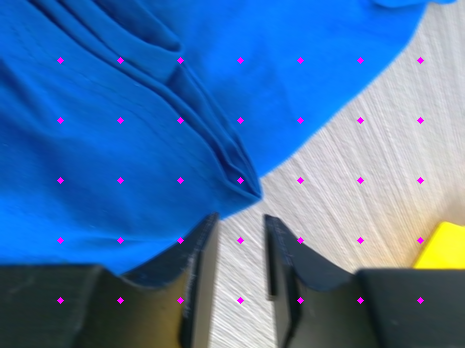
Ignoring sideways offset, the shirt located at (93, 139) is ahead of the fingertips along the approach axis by 0.018 metres.
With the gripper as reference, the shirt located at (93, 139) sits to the left.
